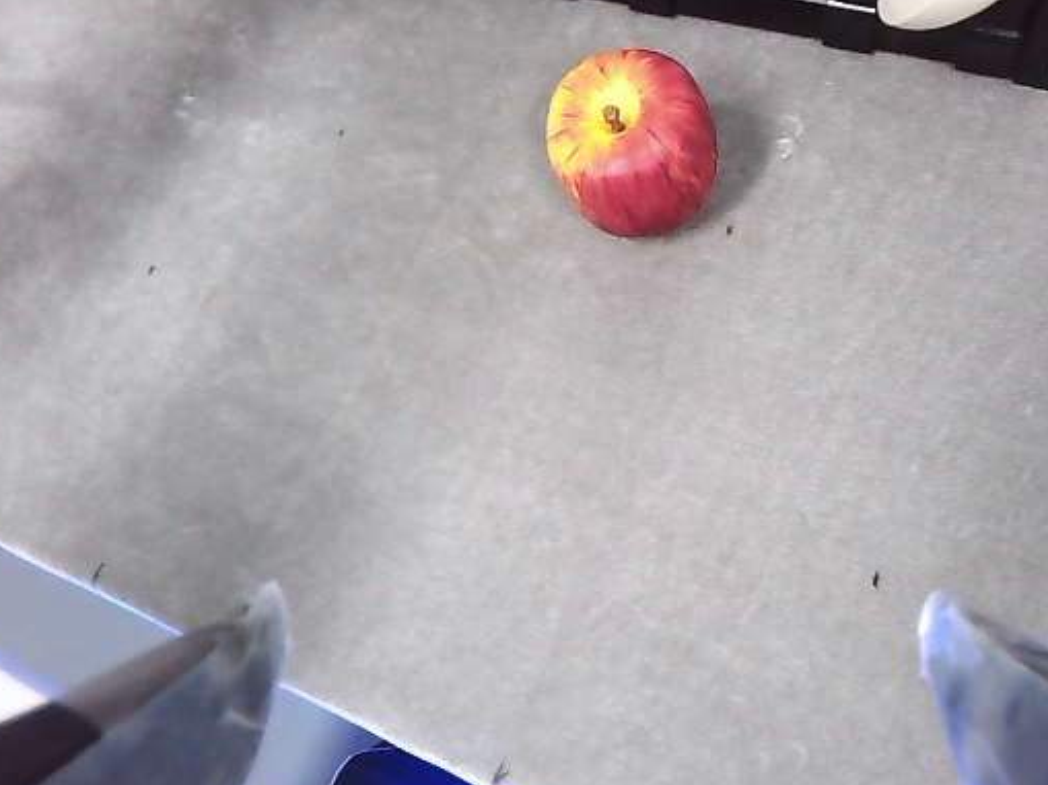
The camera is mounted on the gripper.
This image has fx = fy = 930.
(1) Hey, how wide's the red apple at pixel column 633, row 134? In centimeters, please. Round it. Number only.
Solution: 7
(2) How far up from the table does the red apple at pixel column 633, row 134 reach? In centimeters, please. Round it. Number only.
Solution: 7
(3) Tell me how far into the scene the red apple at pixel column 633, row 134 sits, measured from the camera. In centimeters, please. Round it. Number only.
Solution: 37
